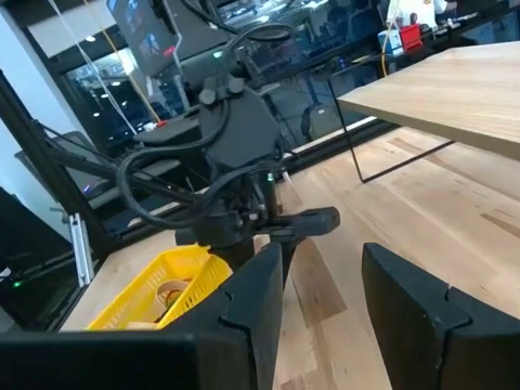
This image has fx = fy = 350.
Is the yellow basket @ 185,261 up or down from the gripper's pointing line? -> down
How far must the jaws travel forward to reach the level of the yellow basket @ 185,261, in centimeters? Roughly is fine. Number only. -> 32
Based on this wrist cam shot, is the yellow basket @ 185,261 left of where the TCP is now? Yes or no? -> Yes.
